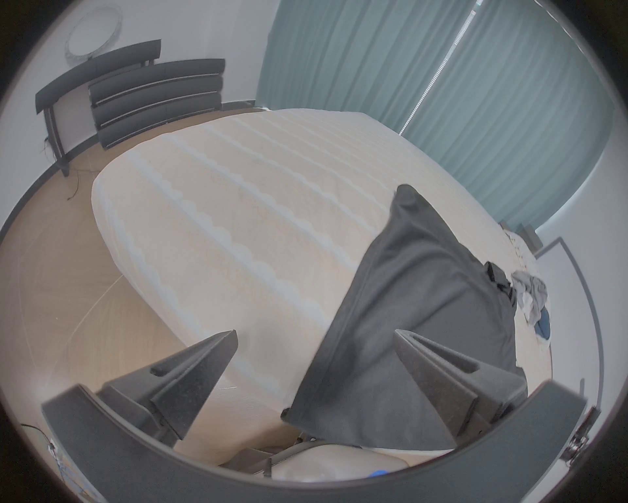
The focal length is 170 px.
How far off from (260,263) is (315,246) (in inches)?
2.49

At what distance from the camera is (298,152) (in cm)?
29.9

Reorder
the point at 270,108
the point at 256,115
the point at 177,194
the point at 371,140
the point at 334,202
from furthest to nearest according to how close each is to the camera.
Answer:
the point at 270,108, the point at 371,140, the point at 256,115, the point at 334,202, the point at 177,194

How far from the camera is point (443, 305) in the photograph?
0.665 feet

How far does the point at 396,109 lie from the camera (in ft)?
3.462

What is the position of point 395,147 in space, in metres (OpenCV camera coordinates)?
(0.370, -0.463, 0.641)

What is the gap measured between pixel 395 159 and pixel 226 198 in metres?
0.568

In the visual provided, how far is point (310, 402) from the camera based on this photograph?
0.107 metres

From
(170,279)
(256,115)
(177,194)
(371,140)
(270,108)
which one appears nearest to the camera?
(170,279)

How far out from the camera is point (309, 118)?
47.1 centimetres

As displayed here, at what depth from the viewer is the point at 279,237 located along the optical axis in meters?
0.179

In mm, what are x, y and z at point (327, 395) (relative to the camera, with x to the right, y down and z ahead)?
(12, 119, 113)

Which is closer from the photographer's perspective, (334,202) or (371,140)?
(334,202)

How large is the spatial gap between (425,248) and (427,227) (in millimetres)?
53

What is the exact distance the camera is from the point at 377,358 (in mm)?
141

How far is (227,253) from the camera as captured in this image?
0.151 metres

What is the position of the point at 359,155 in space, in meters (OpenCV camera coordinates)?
(0.123, -0.251, 0.402)

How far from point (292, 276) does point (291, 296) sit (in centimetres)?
1.9

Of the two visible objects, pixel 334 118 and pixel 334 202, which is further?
pixel 334 118

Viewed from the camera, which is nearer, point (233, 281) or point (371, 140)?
point (233, 281)

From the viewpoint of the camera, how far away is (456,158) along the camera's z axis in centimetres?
105.1

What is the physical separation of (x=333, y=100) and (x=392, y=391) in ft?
6.212

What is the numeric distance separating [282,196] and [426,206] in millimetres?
281
